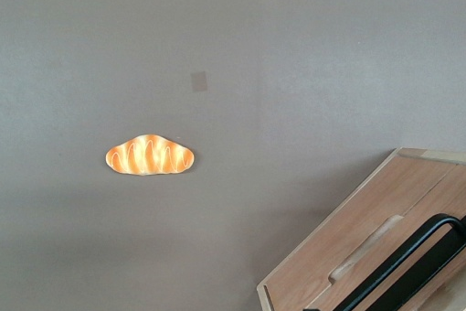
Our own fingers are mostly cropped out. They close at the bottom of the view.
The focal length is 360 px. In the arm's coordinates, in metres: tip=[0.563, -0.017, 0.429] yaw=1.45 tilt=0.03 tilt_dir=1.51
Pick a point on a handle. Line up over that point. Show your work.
Handle: at (407, 273)
Where the gripper would land: (205, 176)
Gap right in the image ~ 0.197 m
Gap up in the image ~ -0.063 m
Image right, in the arm's axes = (cos(yaw), sin(yaw)) = (cos(1.45), sin(1.45)) = (0.121, 0.993)
Image up, in the arm's axes = (-sin(yaw), cos(yaw)) = (-0.993, 0.121)
Move = gap right * image right + gap up * image up = 0.197 * (0.121, 0.993) + (-0.063) * (-0.993, 0.121) = (0.086, 0.188) m
New position = tip + move = (0.563, -0.017) + (0.086, 0.188) = (0.649, 0.171) m
Distance to move = sqrt(0.086**2 + 0.188**2) = 0.207 m
Lined up before the move (within 0.02 m)? 0.207 >= 0.02, so no
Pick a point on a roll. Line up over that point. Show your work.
Roll: at (149, 156)
Where the gripper would land: (205, 176)
Gap right in the image ~ -0.083 m
Gap up in the image ~ 0.035 m
Image right, in the arm's axes = (cos(yaw), sin(yaw)) = (cos(1.45), sin(1.45)) = (0.121, 0.993)
Image up, in the arm's axes = (-sin(yaw), cos(yaw)) = (-0.993, 0.121)
Move = gap right * image right + gap up * image up = -0.083 * (0.121, 0.993) + 0.035 * (-0.993, 0.121) = (-0.045, -0.078) m
New position = tip + move = (0.563, -0.017) + (-0.045, -0.078) = (0.518, -0.095) m
Distance to move = sqrt((-0.045)**2 + (-0.078)**2) = 0.090 m
Lined up before the move (within 0.02 m)? 0.090 >= 0.02, so no
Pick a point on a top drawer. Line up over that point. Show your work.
Top drawer: at (443, 277)
Where the gripper would land: (205, 176)
Gap right in the image ~ 0.215 m
Gap up in the image ~ -0.054 m
Image right, in the arm's axes = (cos(yaw), sin(yaw)) = (cos(1.45), sin(1.45)) = (0.121, 0.993)
Image up, in the arm's axes = (-sin(yaw), cos(yaw)) = (-0.993, 0.121)
Move = gap right * image right + gap up * image up = 0.215 * (0.121, 0.993) + (-0.054) * (-0.993, 0.121) = (0.080, 0.207) m
New position = tip + move = (0.563, -0.017) + (0.080, 0.207) = (0.643, 0.190) m
Distance to move = sqrt(0.080**2 + 0.207**2) = 0.222 m
Lined up before the move (within 0.02 m)? 0.222 >= 0.02, so no
